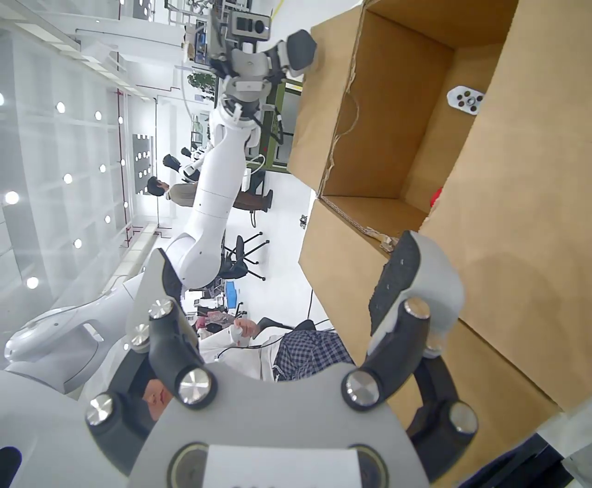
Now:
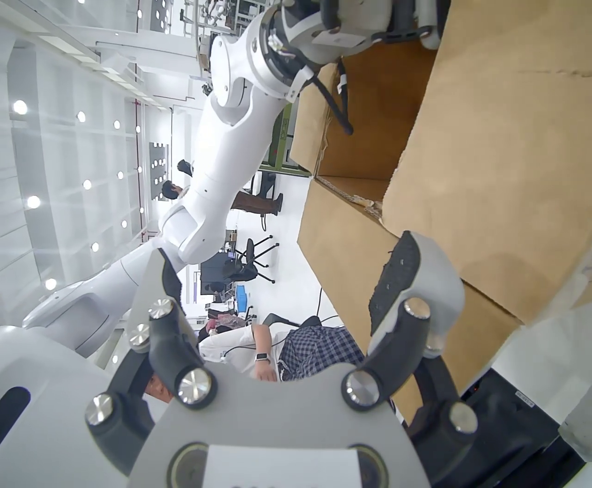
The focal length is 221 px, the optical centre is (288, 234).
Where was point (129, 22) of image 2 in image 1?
[111, 9]
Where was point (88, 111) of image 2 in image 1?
[67, 102]
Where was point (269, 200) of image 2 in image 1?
[259, 197]
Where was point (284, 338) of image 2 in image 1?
[278, 341]
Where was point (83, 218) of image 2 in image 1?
[64, 214]
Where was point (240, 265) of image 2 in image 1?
[230, 262]
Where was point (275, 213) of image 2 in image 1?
[265, 210]
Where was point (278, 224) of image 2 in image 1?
[268, 221]
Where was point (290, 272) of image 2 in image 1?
[280, 268]
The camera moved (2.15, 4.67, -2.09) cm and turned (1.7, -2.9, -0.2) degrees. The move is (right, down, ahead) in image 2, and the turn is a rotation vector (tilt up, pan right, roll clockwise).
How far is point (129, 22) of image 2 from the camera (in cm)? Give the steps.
Match in image 1: (111, 9)
Lens distortion: too large to triangulate
Depth ≈ 468.4 cm
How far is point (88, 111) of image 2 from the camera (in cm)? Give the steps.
Match in image 1: (67, 102)
Lens distortion: too large to triangulate
Depth ≈ 441.9 cm
